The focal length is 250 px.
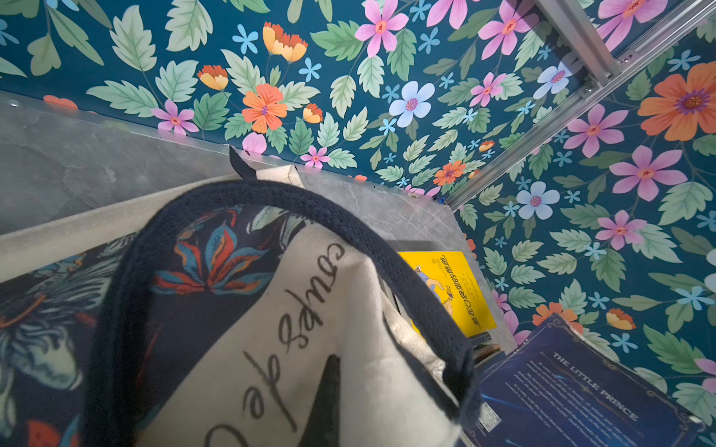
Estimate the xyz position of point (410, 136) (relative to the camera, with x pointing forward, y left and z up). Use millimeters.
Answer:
(528, -135, 177)

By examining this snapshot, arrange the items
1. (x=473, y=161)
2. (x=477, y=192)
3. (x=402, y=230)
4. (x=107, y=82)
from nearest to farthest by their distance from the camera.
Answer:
(x=107, y=82) < (x=402, y=230) < (x=473, y=161) < (x=477, y=192)

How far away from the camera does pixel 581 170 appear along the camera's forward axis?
1.719 ft

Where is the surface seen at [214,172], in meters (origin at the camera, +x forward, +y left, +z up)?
(0.391, 0.205, 0.079)

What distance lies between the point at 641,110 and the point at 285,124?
0.651 m

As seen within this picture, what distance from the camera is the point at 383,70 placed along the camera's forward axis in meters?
0.405

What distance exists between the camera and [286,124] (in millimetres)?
442

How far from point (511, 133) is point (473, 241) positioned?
0.275 metres

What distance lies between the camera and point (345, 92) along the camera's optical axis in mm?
420

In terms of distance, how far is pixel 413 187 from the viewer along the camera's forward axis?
666mm

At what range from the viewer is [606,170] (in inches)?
19.31

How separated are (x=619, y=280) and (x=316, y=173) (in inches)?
24.08

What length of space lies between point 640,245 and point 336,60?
612 mm

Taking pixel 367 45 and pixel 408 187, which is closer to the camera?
pixel 367 45

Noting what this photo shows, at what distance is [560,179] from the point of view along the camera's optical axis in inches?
21.70

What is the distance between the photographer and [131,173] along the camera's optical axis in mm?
325

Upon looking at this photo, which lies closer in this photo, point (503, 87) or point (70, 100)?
point (70, 100)

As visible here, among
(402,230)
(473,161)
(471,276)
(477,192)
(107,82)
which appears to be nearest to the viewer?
(107,82)

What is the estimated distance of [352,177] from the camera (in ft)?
1.876

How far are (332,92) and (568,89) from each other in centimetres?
49.9

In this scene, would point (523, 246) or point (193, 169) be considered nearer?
point (193, 169)

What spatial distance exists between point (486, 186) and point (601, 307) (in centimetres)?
33.7

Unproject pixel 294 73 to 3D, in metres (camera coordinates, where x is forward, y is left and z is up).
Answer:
(0.379, 0.079, 0.216)
